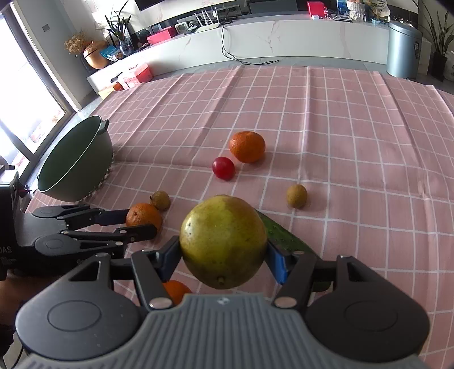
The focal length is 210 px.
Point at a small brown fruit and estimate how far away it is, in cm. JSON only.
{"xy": [297, 194], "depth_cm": 22.1}
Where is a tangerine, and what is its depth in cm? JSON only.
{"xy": [246, 145], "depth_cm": 26.0}
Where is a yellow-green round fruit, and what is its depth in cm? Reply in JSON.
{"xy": [223, 233], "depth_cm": 11.2}
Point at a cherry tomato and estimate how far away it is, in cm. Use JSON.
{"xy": [223, 167], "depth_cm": 27.1}
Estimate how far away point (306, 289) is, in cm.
6.6
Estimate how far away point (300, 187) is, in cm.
22.3
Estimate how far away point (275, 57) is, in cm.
134.1
